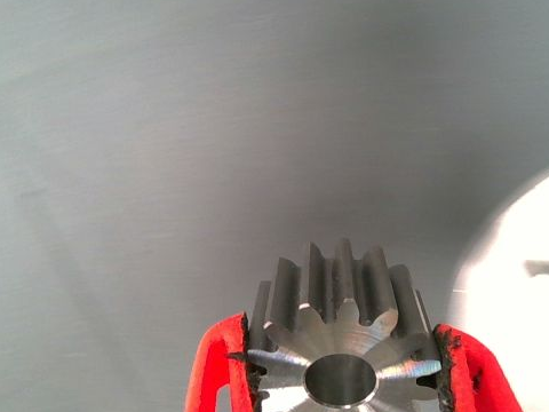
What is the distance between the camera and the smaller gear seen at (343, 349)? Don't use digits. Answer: Three inches.
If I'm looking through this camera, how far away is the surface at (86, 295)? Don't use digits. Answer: Eight inches.
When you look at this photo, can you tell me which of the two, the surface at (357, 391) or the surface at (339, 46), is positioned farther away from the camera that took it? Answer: The surface at (339, 46).
